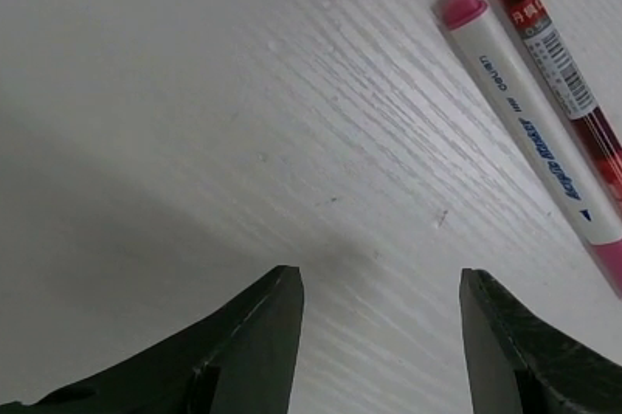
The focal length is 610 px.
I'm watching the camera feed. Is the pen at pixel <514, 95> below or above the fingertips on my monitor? above
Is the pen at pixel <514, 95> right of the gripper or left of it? right
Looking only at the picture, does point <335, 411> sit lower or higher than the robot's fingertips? lower
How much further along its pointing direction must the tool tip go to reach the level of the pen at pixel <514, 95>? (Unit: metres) 0.056
